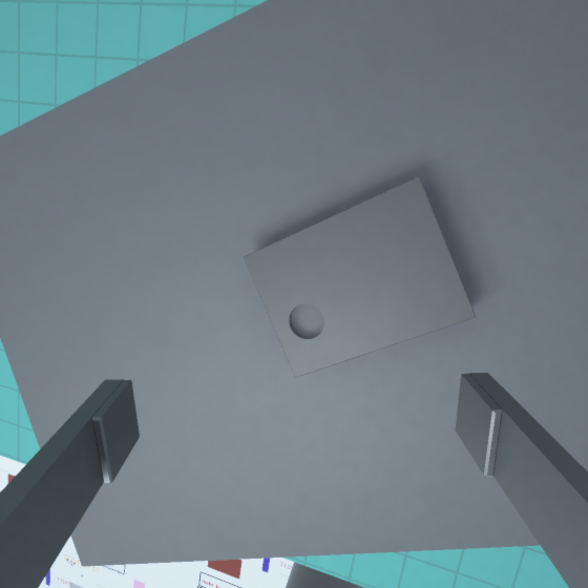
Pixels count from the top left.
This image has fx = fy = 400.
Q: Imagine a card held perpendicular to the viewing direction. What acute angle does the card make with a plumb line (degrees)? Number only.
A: 72
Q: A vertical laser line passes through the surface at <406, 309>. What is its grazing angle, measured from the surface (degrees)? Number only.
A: 90
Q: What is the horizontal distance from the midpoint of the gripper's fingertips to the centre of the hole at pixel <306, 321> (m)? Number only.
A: 0.04
